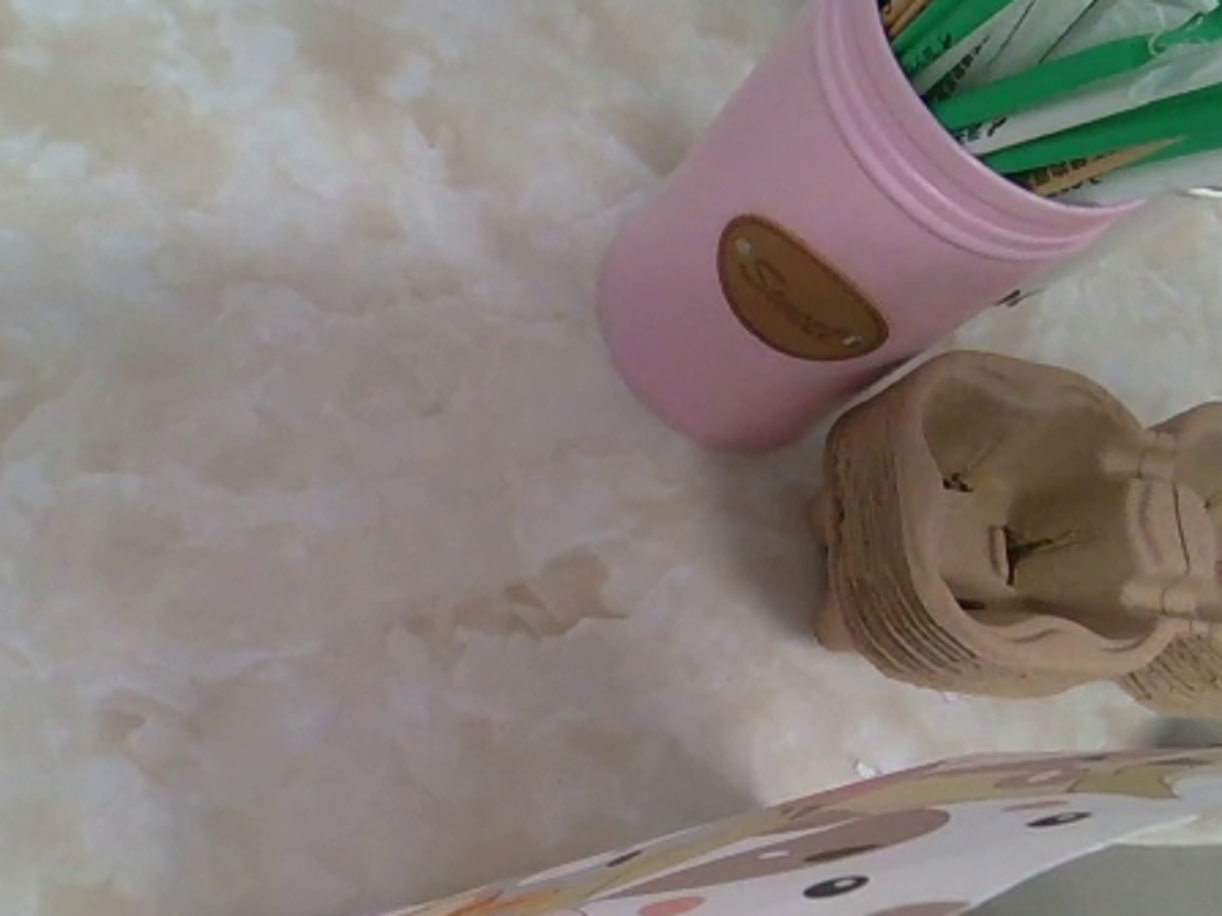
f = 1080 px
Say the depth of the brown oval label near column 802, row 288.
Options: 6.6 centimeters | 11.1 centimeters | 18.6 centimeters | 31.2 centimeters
31.2 centimeters
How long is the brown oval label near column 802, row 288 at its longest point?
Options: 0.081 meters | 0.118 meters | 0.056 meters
0.056 meters
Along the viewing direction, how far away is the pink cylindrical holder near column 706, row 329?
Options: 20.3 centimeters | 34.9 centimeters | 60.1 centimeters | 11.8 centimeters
34.9 centimeters
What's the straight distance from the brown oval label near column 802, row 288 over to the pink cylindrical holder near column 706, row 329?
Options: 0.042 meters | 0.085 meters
0.042 meters
